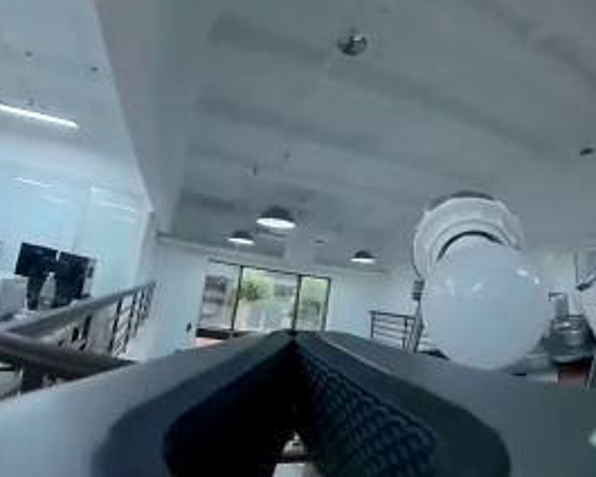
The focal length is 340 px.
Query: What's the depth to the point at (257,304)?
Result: Measured from the camera, the point at (257,304) is 660.0 cm away.
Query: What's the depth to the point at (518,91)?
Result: Measured from the camera, the point at (518,91) is 324.4 cm away.
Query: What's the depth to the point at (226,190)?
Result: Measured from the camera, the point at (226,190) is 627.6 cm away.
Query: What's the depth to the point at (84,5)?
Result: Measured from the camera, the point at (84,5) is 255.9 cm away.
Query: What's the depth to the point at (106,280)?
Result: Measured from the camera, the point at (106,280) is 475.0 cm away.
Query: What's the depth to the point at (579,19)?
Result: Measured from the camera, the point at (579,19) is 206.4 cm away.
